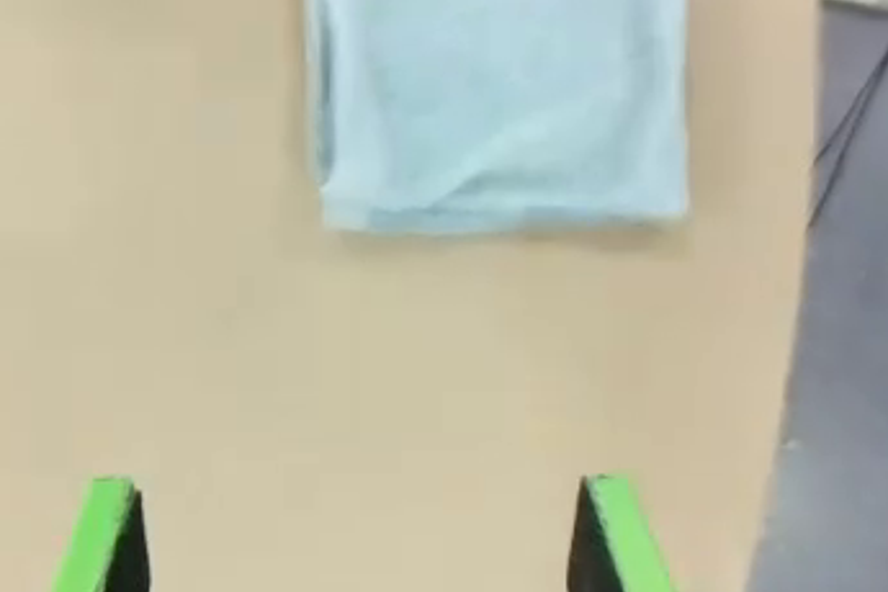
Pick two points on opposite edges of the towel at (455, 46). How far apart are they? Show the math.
Physical size ≈ 17.3 cm
Edge pixels: (309, 52), (682, 38)
Size in pixels = √((682 − 309)² + (52 − 38)²) = 373 px
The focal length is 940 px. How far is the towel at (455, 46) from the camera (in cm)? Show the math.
Distance from the camera = focal length × physical size ÷ size in pixels = 940 × 17.3 ÷ 373 = 43.6 cm
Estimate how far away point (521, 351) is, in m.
0.44
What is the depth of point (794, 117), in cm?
41.7
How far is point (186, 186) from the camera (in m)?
0.46
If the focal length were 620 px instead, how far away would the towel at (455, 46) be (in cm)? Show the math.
Distance from the camera = focal length × physical size ÷ size in pixels = 620 × 17.3 ÷ 373 = 28.8 cm
